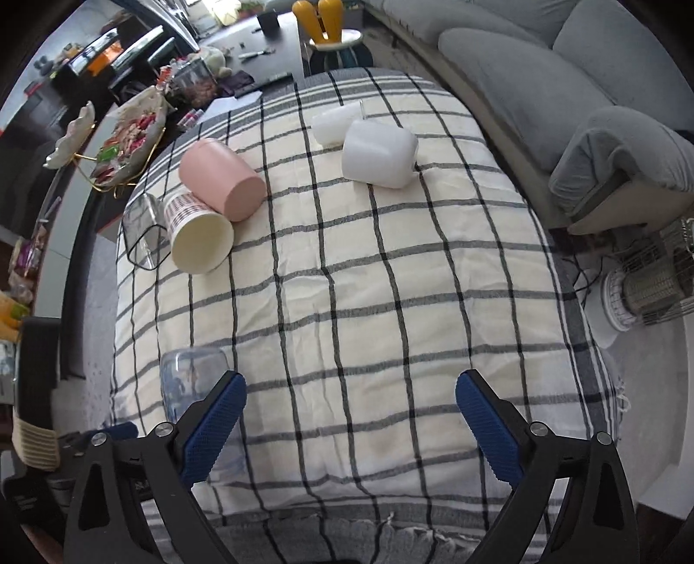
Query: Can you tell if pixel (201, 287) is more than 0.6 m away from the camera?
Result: No.
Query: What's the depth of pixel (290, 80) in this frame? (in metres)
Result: About 0.48 m.
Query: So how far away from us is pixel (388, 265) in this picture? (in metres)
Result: About 0.25 m.
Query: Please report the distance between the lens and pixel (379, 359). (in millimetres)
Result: About 227 mm.
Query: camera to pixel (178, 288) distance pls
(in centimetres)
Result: About 27 cm.
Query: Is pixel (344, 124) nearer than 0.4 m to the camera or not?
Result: Yes.
